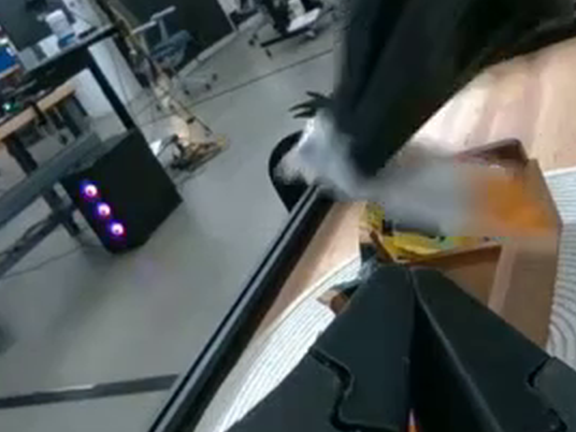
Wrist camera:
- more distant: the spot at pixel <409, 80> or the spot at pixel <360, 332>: the spot at pixel <409, 80>
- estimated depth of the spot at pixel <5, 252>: 402.9 cm
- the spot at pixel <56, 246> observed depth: 419.0 cm
